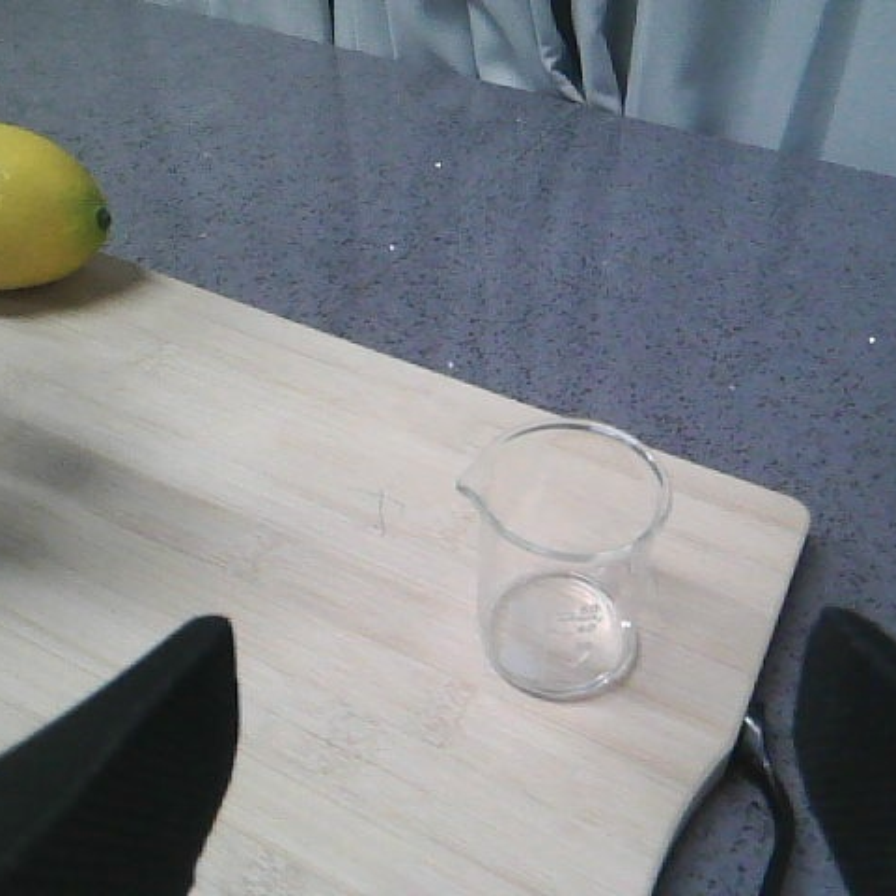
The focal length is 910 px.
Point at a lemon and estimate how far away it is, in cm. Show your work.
Position in the image: (17, 213)
Opposite edges: (19, 127), (19, 286)
Span in the image = 286 - 127 = 159 px
True span: about 5.9 cm
Distance from the camera = focal length * true span / span in the image = 910 * 5.9 / 159 = 33.8 cm
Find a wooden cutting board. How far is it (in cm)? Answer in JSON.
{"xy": [159, 452], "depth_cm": 31.0}
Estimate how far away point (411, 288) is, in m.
0.43
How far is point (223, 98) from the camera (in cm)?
59.1
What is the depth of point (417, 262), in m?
0.45
